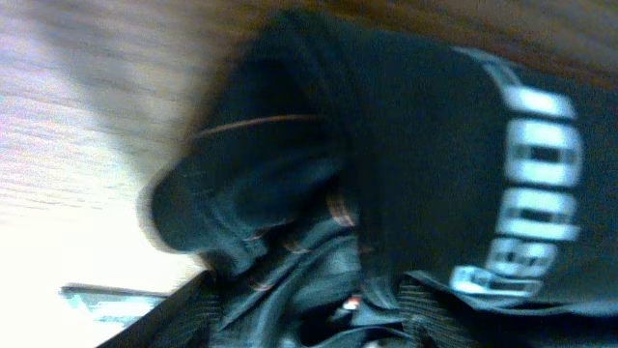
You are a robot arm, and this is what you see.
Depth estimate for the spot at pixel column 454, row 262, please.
About 6 centimeters from the camera.
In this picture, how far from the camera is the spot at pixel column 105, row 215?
Estimated at 8 centimeters.
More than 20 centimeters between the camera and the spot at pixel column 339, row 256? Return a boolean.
false
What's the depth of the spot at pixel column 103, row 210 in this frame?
Estimated at 7 centimeters.
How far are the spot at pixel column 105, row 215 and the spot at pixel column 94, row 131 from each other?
Best guess: 3 centimeters.
